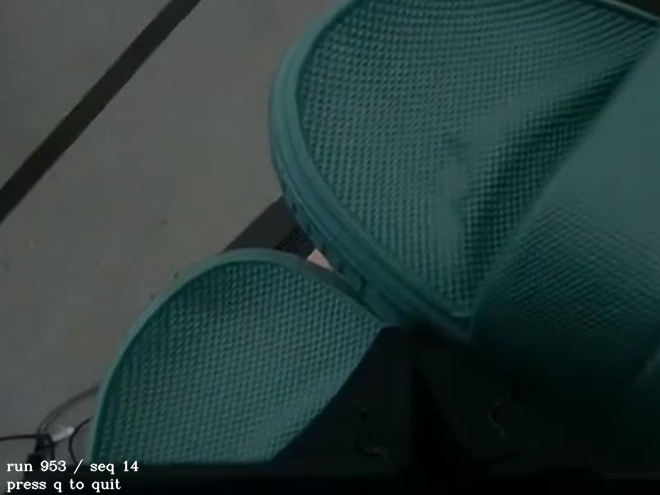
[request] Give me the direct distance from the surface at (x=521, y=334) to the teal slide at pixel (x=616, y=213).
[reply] 2.9 centimeters.
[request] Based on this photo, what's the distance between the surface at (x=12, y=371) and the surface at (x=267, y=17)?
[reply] 104.8 centimeters.
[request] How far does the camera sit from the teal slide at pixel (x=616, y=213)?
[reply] 9.5 centimeters.
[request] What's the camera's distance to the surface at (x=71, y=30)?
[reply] 147.9 centimeters.
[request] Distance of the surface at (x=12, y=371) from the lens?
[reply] 119.0 centimeters.
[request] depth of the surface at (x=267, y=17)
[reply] 140.6 centimeters.
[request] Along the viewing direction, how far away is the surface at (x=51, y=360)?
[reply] 118.6 centimeters.
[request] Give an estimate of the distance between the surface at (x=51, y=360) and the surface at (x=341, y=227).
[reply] 126.5 centimeters.
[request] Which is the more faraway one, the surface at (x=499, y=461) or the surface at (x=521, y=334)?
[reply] The surface at (x=521, y=334).
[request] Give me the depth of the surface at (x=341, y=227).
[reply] 10.9 centimeters.
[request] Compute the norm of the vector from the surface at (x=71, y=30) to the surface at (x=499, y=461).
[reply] 170.5 centimeters.
